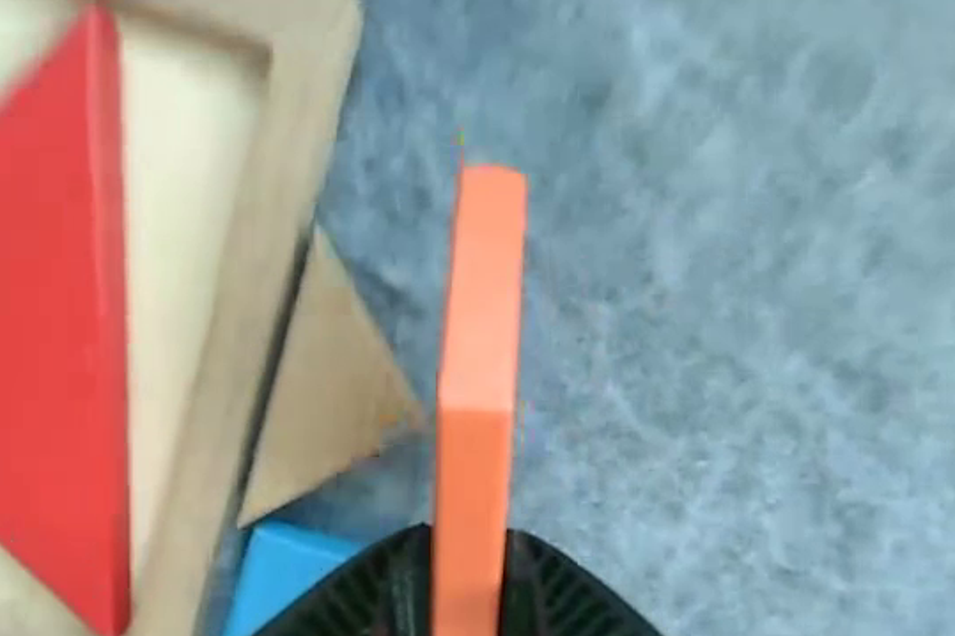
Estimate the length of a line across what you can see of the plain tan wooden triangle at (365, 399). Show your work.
Real size: about 2.3 cm
Opposite edges: (277, 376), (424, 415)
Apparent size = sqrt((424 - 277)^2 + (415 - 376)^2) = 152 px
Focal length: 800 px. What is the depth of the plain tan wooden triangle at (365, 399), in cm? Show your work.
Distance from the camera = focal length * real size / apparent size = 800 * 2.3 / 152 = 12.1 cm
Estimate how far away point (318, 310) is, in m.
0.122
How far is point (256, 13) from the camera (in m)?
0.112
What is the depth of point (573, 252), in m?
0.130
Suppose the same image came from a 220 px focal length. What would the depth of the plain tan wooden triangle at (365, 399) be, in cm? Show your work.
Distance from the camera = focal length * real size / apparent size = 220 * 2.3 / 152 = 3.3 cm
